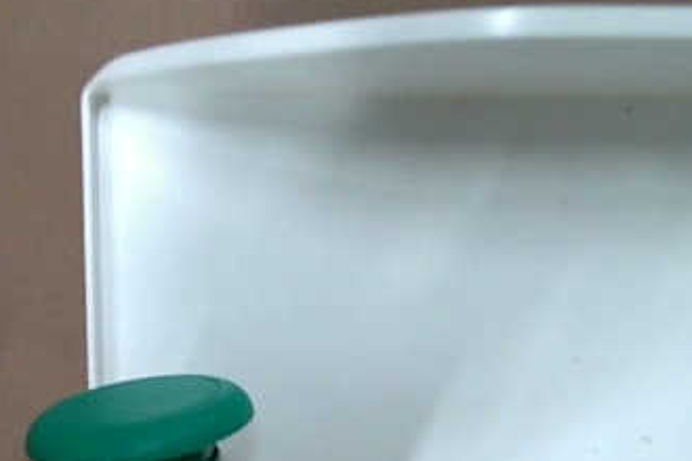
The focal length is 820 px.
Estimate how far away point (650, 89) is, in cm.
17.2
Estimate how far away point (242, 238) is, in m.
0.185
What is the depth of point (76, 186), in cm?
27.0
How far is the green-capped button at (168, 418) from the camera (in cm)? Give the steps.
Physical size ≈ 3.9 cm
Endpoints: (29, 439), (251, 407)
Apparent size = sqrt((251 - 29)^2 + (439 - 407)^2) = 224 px
Depth = focal length * physical size / apparent size = 820 * 3.9 / 224 = 14.3 cm
